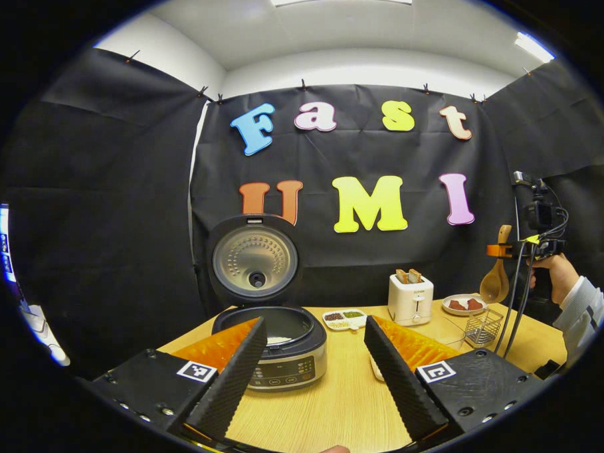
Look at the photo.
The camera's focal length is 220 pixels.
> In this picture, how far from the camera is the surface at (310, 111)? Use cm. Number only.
110.0
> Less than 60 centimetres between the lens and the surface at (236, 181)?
No
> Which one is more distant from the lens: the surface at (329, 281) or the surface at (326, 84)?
surface at (326, 84)
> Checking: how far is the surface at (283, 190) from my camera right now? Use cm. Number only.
106.2
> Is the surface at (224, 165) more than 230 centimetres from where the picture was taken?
No
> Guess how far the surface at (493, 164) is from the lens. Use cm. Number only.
79.9
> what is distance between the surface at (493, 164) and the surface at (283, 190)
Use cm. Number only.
123.3
